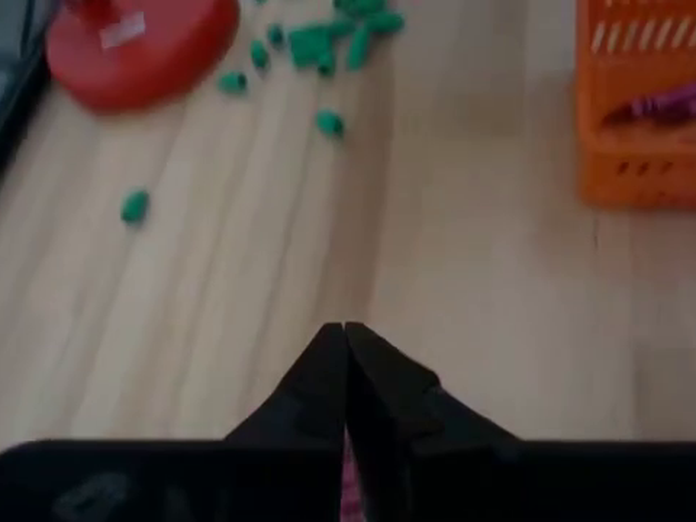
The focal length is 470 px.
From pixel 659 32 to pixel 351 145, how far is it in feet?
0.524

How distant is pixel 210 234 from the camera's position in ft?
0.854

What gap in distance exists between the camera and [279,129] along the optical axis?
0.283 m

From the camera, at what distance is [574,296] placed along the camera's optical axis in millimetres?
210

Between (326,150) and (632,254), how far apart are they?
0.521ft

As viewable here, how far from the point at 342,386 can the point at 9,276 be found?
294mm

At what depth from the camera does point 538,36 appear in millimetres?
274

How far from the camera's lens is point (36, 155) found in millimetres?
318

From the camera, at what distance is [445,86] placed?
27.2cm

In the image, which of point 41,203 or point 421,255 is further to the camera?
point 41,203

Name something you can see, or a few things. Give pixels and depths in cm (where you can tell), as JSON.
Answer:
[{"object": "purple crayons", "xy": [692, 99], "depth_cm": 23.2}, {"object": "magenta crayon", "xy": [347, 490]}]

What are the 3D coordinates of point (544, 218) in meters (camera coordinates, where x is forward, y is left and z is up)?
(0.228, -0.091, 0.020)

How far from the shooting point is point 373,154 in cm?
26.1

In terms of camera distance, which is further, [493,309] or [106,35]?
[106,35]

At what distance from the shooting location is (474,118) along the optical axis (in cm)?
25.9

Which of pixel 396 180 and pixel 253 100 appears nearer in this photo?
pixel 396 180

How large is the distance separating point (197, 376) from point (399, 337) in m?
0.100

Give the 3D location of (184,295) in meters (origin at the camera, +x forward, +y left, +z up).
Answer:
(0.247, 0.088, -0.018)
